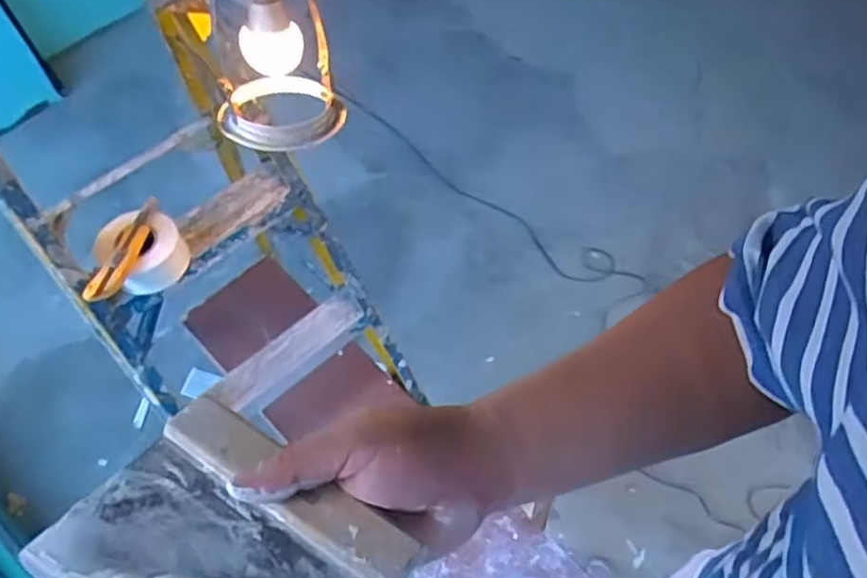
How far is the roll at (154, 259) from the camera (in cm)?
101.2
